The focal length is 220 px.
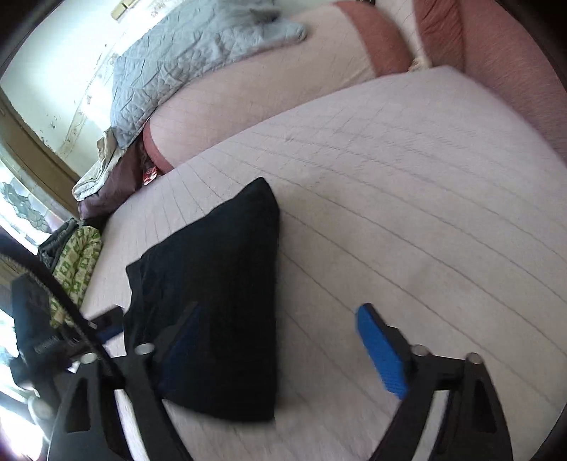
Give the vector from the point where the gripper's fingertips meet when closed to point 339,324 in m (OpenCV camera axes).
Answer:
(0.041, 0.021, 0.015)

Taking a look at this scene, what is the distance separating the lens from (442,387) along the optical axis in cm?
5.2

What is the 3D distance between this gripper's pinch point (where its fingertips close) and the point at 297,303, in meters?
0.045

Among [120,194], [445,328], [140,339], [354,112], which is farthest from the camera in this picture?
[120,194]

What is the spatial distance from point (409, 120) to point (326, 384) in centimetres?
30.5

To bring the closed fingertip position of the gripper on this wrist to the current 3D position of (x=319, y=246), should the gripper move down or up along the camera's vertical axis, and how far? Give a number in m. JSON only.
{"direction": "up", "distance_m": 0.034}

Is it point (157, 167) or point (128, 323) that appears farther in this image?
point (157, 167)

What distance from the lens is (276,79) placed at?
1.276 feet

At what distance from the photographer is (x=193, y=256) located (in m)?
0.171

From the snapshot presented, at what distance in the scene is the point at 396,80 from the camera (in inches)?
11.41

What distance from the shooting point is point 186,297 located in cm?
15.3

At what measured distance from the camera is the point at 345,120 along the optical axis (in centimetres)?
27.5

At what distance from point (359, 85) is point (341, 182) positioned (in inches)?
12.07

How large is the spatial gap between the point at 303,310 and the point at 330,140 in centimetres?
21.9

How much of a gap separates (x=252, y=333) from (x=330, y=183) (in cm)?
16.7

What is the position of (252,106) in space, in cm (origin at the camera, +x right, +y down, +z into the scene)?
(-6.9, -33.1, 44.6)

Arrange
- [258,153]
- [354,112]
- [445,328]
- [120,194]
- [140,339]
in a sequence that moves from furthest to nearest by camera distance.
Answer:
1. [120,194]
2. [258,153]
3. [354,112]
4. [140,339]
5. [445,328]

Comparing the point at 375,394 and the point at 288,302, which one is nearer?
the point at 375,394

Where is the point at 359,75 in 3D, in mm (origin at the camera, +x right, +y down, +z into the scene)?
(172, -369, 346)

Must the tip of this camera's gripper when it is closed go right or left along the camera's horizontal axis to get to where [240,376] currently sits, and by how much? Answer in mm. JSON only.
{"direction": "left", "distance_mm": 26}

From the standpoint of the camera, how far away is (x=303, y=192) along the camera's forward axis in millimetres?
234

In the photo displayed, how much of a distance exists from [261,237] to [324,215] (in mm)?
68

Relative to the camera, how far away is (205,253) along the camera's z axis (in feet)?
0.548

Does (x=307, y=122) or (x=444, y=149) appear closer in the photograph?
(x=444, y=149)

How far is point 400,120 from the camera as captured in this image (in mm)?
220

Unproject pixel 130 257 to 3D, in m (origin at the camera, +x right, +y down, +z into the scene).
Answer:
(-0.333, 0.030, 0.402)
